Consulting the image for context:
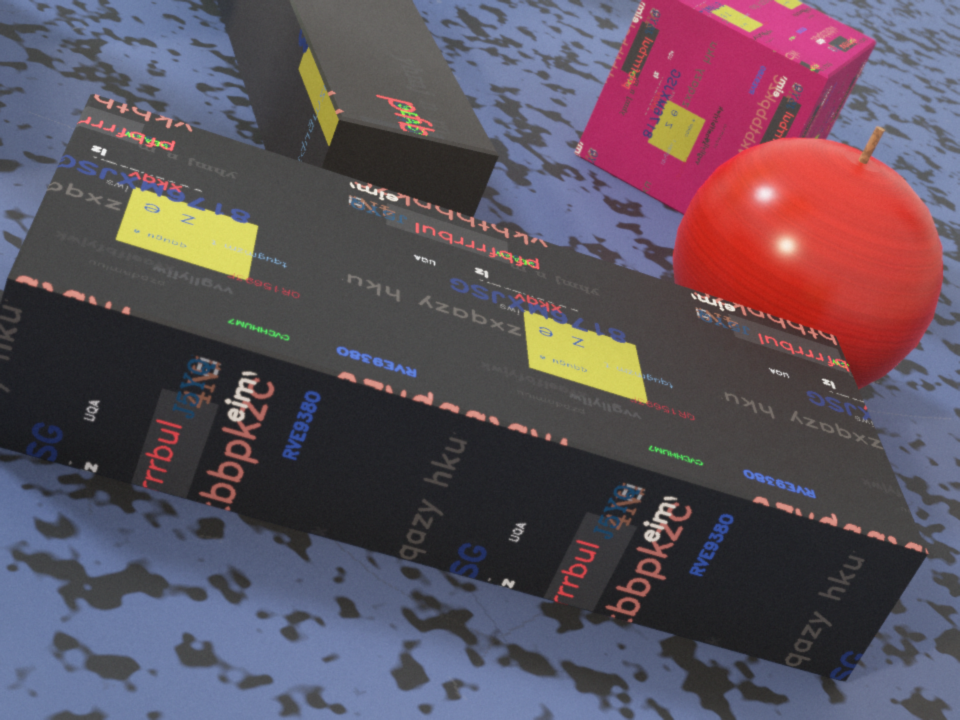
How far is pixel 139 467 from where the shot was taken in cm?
32.1

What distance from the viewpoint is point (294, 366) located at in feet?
1.019

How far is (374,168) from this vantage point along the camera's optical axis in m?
0.425

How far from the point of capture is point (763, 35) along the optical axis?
1.722 feet

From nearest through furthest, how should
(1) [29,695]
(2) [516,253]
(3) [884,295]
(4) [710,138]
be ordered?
1. (1) [29,695]
2. (2) [516,253]
3. (3) [884,295]
4. (4) [710,138]

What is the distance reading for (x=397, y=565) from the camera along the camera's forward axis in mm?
334

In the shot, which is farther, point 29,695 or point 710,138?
point 710,138

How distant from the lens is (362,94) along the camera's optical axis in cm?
43.2

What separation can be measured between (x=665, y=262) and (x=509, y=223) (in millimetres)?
53

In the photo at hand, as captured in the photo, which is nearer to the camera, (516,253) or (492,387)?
(492,387)

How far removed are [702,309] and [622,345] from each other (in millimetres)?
39

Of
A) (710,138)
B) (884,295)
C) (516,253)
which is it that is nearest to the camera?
(516,253)

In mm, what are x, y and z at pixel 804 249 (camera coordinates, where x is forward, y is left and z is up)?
(420, -83, 28)

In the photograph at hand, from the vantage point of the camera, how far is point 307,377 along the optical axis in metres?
0.312

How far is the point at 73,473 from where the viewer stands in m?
0.321

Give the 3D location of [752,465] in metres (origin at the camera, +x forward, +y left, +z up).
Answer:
(0.341, -0.057, -0.022)

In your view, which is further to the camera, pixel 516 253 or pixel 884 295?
pixel 884 295

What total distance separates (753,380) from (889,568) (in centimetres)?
5.6

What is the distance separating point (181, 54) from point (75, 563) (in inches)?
9.73

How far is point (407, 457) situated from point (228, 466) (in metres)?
0.035

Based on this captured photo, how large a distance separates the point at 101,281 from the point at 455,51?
12.40 inches

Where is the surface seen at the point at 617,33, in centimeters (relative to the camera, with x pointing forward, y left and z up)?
(69.2, -5.8, 13.8)

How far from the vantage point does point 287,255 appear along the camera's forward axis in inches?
13.50
